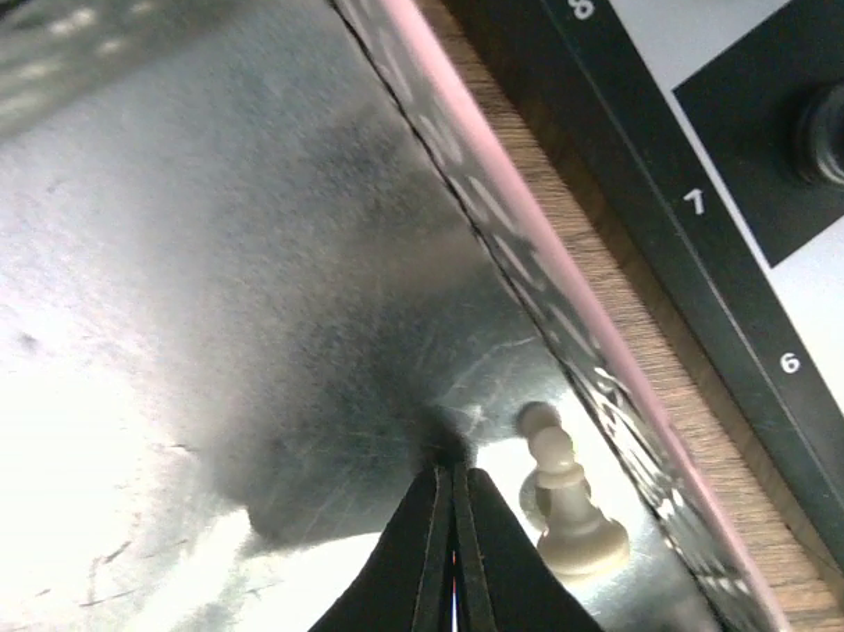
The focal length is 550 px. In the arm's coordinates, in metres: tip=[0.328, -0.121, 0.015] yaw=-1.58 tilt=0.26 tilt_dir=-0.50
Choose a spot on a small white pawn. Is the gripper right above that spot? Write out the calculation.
Small white pawn: at (581, 545)
Going straight down, the gripper lands at: (453, 501)
Offset right in the picture ≈ 0.021 m
Offset up in the picture ≈ -0.007 m
Picture right, in the arm's axes = (cos(yaw), sin(yaw)) = (cos(-1.58), sin(-1.58)) = (-0.009, -1.000)
Picture up, in the arm's axes = (-sin(yaw), cos(yaw)) = (1.000, -0.009)
Move = offset right × picture right + offset up × picture up = 0.021 × (-0.009, -1.000) + (-0.007) × (1.000, -0.009) = (-0.007, -0.021) m
New position = tip + move = (0.328, -0.121) + (-0.007, -0.021) = (0.321, -0.142) m
Length of the move = √((-0.007)² + (-0.021)²) = 0.022 m
Lined up (within 0.02 m)? 0.022 ≥ 0.02, so no
